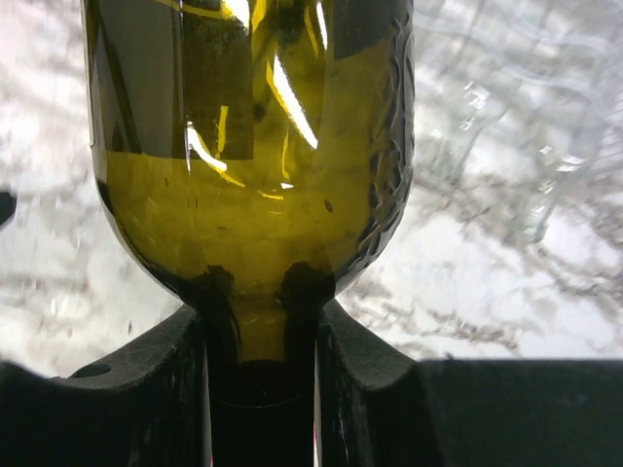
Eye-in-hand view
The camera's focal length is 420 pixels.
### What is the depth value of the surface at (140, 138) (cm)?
8.8 centimetres.

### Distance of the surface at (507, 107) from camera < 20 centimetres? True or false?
False.

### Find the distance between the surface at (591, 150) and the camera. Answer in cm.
46.8 centimetres.

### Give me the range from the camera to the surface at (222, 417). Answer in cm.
11.1 centimetres.

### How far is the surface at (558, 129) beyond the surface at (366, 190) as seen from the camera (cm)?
36.5 centimetres.

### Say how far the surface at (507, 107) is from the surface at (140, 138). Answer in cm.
45.3 centimetres.

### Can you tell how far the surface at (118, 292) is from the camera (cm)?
37.6 centimetres.

